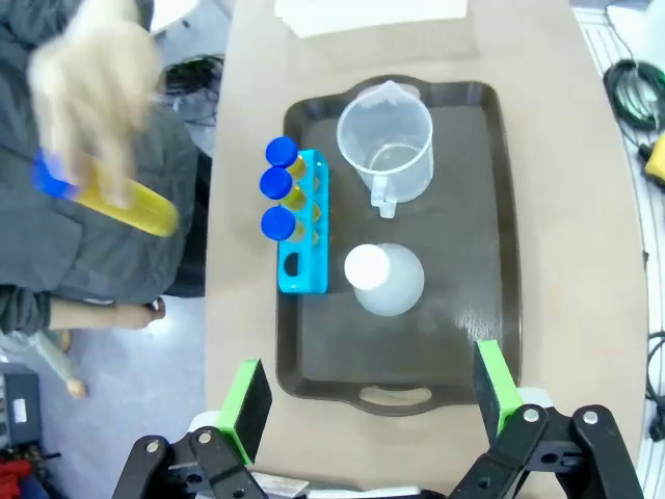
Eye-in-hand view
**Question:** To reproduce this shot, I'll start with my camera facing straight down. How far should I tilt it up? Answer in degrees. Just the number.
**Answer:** 19

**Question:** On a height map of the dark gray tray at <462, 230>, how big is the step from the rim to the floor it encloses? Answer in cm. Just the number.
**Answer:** 2.5

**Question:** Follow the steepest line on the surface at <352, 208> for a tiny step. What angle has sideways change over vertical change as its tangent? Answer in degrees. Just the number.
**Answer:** 89

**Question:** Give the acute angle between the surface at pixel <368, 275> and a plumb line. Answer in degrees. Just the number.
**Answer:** 87

